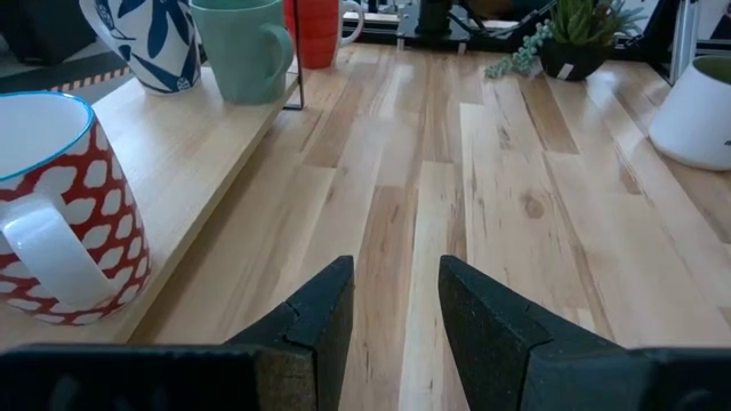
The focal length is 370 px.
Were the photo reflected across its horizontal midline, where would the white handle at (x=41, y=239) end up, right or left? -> left
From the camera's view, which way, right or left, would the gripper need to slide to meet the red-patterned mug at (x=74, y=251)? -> left
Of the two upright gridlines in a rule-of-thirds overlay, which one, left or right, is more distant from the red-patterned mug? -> right
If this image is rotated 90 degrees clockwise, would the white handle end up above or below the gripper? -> above
